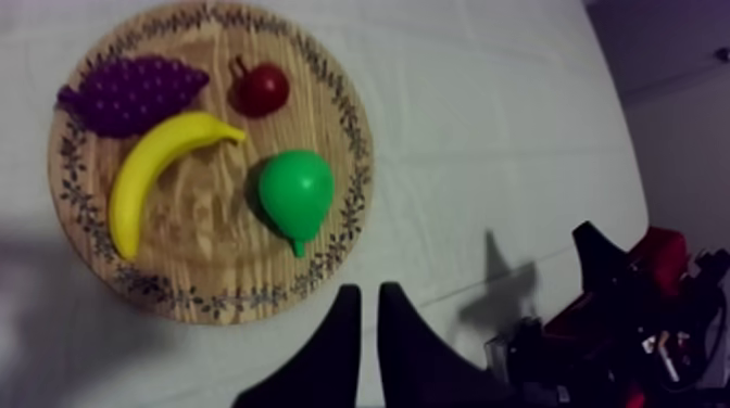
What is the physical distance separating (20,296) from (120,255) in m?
0.11

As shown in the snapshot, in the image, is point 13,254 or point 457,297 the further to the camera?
point 457,297

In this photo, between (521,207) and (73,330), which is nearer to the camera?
(73,330)

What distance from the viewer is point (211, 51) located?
1.267 feet

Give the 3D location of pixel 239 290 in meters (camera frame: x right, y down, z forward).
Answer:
(-0.114, 0.075, 0.366)

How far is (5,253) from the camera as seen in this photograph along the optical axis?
26.1 centimetres

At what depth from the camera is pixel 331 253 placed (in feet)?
1.36

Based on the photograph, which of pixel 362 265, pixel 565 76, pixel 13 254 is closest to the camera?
pixel 13 254

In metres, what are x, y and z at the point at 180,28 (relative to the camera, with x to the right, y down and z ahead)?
(-0.185, -0.180, 0.366)

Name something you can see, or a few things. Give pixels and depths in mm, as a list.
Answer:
- pear [297, 189]: 358 mm
- wooden board [206, 251]: 360 mm
- banana [146, 163]: 306 mm

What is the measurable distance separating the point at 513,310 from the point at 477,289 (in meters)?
0.09

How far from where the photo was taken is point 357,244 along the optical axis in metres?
0.45

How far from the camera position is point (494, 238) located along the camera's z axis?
57.2 cm

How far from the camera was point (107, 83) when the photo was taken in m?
0.28

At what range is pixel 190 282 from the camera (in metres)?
0.34

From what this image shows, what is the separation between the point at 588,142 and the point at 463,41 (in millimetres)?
382

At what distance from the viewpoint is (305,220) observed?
369 millimetres

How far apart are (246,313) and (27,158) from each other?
25.0cm
